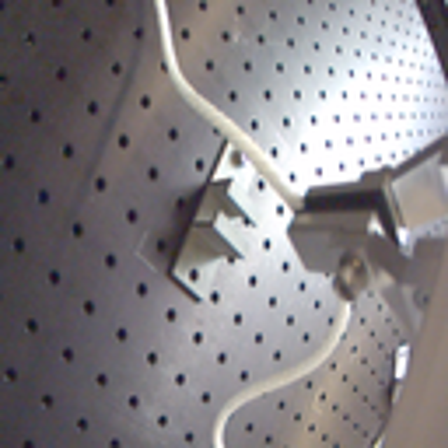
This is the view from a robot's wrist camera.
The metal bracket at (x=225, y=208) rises 2.9 cm from the tabletop.
